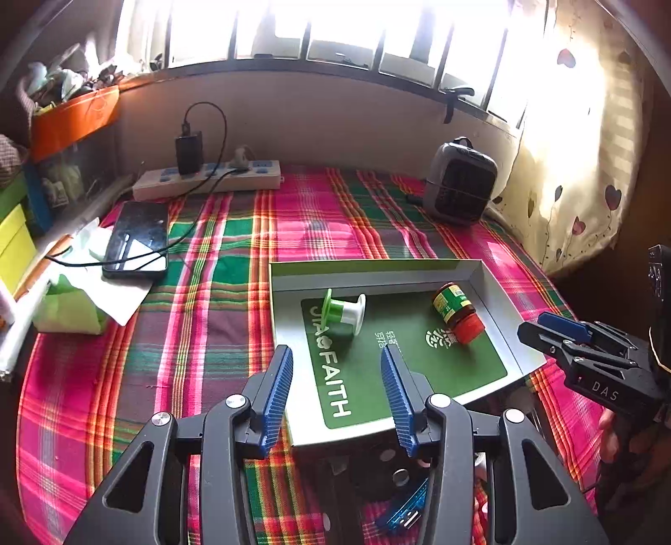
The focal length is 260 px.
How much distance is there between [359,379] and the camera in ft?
0.623

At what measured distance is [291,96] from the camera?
38.9 cm

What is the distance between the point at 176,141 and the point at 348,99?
32.4cm

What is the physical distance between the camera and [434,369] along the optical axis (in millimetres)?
206

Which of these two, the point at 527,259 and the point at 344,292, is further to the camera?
the point at 527,259

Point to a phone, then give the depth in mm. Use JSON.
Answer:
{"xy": [136, 239], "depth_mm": 228}

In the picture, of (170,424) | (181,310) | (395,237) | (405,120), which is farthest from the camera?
(405,120)

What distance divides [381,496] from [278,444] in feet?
0.260

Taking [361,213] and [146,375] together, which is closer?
[146,375]

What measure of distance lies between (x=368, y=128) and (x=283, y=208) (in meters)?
0.276

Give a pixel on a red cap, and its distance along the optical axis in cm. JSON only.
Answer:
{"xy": [470, 328], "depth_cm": 21.6}

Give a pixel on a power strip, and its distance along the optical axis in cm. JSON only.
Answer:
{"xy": [210, 178], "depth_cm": 34.5}

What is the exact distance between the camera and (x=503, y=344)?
236 millimetres

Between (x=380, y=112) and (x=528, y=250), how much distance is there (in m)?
0.476

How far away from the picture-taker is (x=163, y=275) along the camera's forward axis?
22.3 centimetres

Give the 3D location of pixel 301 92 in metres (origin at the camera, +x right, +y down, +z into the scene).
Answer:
(-0.064, -0.363, 0.387)

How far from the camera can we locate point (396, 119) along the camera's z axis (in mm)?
445

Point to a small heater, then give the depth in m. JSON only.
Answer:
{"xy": [459, 185], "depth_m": 0.361}

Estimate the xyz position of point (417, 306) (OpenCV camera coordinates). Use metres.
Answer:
(0.084, 0.022, 0.255)

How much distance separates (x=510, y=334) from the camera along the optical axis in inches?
9.22

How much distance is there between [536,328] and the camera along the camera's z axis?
154mm
